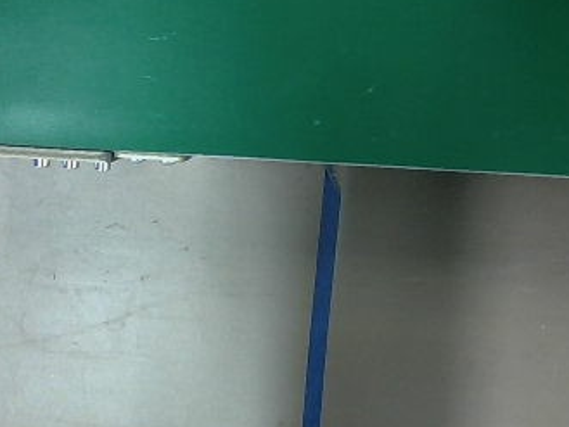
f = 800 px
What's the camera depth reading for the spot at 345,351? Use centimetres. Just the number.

45.4

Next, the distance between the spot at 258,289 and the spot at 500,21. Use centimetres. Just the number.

19.1

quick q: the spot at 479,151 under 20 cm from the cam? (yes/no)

No.

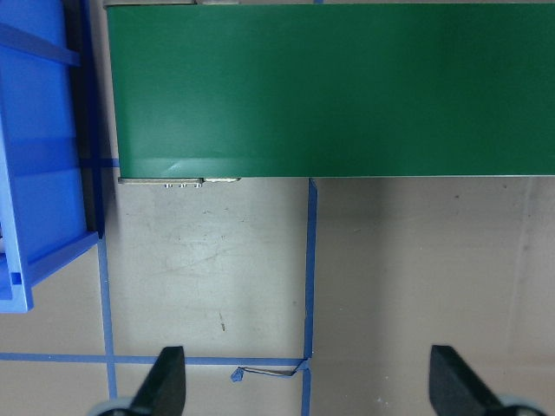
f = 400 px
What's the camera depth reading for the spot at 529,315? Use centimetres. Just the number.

47.3

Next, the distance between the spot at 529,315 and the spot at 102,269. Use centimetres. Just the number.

50.2

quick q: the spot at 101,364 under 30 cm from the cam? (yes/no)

No.

